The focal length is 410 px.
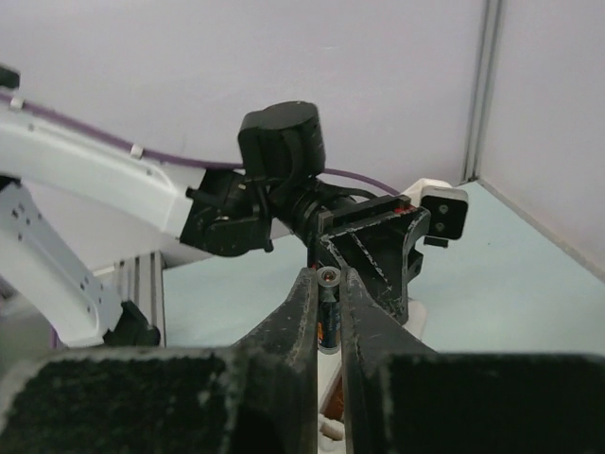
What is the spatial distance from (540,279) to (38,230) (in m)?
0.716

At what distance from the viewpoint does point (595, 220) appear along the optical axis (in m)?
0.653

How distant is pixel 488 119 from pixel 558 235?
0.294 m

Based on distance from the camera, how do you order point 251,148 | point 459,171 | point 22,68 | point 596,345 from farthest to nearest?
point 459,171, point 22,68, point 596,345, point 251,148

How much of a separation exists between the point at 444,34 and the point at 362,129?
0.776 ft

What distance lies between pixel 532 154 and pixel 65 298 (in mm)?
797

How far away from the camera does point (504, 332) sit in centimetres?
59.1

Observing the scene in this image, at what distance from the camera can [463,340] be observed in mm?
589

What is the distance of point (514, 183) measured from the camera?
0.830 m

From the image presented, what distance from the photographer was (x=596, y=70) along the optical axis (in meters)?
0.589

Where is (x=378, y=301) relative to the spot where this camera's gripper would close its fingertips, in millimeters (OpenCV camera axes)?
(37, 28, 99)

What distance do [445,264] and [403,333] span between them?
678mm

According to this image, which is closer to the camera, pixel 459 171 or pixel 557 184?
pixel 557 184

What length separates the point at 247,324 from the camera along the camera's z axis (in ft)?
2.206

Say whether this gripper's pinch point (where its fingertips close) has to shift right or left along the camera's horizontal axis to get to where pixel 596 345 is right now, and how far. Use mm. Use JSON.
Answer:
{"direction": "right", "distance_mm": 412}

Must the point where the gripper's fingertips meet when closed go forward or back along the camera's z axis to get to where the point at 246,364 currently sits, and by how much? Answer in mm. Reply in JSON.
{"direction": "back", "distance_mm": 115}

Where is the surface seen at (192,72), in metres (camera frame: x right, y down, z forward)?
(-0.179, -0.253, 0.679)

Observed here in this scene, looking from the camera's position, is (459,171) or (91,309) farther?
(459,171)

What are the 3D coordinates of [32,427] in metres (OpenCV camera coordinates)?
(-0.021, 0.015, 0.033)

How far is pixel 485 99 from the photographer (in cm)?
84.9

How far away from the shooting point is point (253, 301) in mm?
713

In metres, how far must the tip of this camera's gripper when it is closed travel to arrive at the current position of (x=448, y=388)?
0.118

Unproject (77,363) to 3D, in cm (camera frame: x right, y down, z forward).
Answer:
(-1.9, 1.2, 3.5)

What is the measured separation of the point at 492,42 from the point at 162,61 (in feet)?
2.032

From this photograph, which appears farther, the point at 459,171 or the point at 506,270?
the point at 459,171

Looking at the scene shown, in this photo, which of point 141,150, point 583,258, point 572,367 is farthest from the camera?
point 583,258

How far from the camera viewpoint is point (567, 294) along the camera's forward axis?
0.628m
